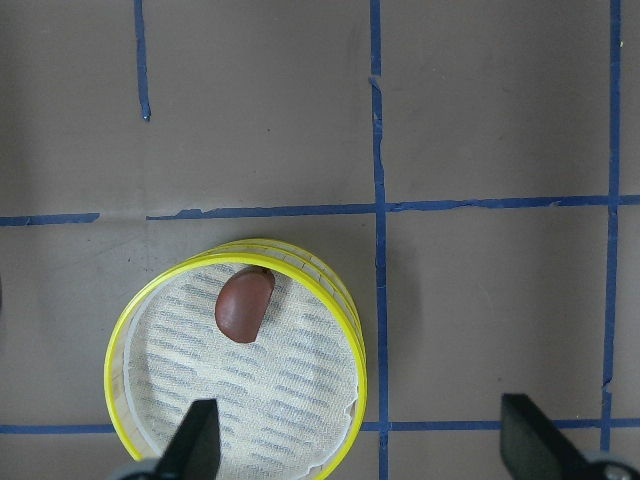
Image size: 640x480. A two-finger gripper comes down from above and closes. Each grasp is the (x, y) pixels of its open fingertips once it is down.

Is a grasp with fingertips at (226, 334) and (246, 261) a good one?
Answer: No

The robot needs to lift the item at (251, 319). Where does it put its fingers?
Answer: [[211, 291], [279, 310]]

